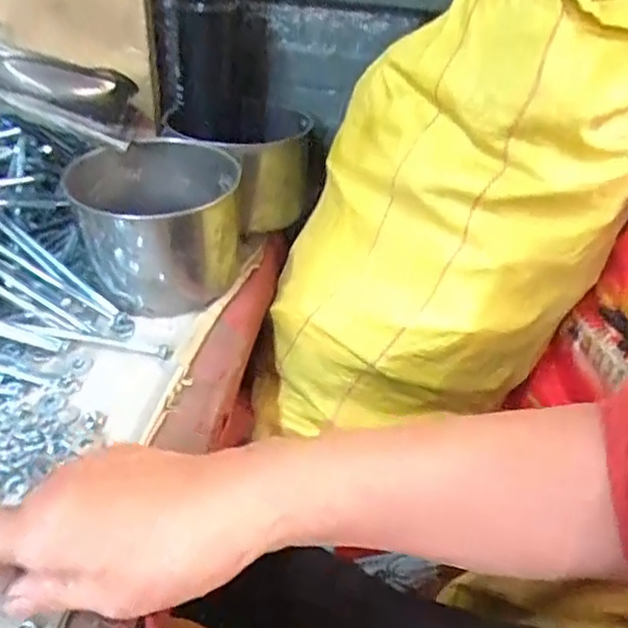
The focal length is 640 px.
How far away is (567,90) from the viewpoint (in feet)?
1.38

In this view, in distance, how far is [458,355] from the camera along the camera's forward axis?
1.643ft

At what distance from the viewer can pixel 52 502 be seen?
26.3 cm

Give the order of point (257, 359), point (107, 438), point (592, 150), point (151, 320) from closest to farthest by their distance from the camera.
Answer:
1. point (107, 438)
2. point (592, 150)
3. point (151, 320)
4. point (257, 359)

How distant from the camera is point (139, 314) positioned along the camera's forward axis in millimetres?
502

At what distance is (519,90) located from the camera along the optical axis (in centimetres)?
41.0

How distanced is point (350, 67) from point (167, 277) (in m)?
0.26

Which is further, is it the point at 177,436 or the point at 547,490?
the point at 177,436

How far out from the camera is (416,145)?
1.469 ft

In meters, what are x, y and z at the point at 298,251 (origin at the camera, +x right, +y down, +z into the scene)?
(-0.013, -0.055, 0.558)

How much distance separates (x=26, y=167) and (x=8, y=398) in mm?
206

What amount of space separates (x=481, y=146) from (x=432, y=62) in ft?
0.21

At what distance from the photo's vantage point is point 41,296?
1.539 ft

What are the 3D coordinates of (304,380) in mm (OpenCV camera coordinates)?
(-8, 56, 547)

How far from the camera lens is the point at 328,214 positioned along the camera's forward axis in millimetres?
530

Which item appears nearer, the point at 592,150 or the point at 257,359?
the point at 592,150

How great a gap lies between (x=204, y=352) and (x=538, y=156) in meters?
0.27

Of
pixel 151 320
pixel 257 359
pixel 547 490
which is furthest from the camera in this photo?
pixel 257 359

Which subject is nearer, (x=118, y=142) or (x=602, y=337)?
(x=118, y=142)

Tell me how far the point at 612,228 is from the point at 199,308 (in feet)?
1.07

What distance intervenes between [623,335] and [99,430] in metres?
0.39

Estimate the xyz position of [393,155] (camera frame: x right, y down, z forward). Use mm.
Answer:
(58, -116, 468)

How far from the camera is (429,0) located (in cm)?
54.1
